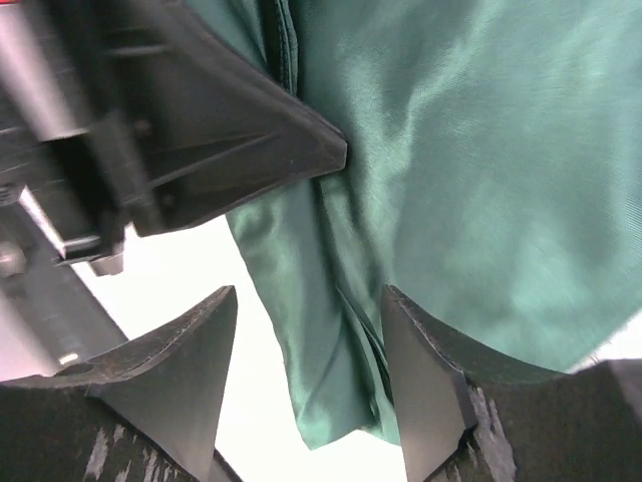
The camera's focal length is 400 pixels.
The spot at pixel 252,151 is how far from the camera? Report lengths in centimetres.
14.4
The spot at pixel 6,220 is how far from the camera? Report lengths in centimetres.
31.5
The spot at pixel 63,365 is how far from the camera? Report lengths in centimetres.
35.5
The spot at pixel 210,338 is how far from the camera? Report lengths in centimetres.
11.3
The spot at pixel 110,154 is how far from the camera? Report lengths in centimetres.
10.9
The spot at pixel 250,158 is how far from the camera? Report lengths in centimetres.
14.6
